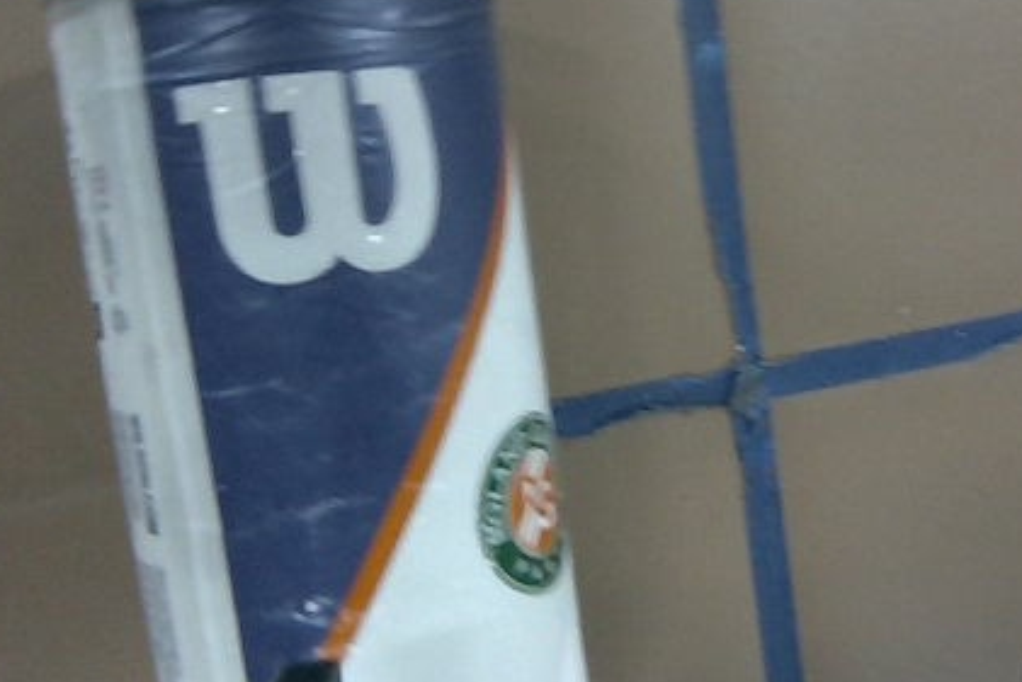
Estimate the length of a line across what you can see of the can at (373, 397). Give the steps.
Actual size ≈ 6.5 cm
Edge pixels: (116, 432), (542, 375)
Size in pixels = √((542 - 116)² + (432 - 375)²) = 430 px
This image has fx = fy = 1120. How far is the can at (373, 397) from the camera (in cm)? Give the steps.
Distance from the camera = focal length · actual size / size in pixels = 1120 · 6.5 / 430 = 16.9 cm
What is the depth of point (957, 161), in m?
0.27
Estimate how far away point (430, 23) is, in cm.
16.6
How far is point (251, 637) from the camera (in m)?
0.16
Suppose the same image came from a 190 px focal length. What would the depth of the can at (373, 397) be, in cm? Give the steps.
Distance from the camera = focal length · actual size / size in pixels = 190 · 6.5 / 430 = 2.9 cm
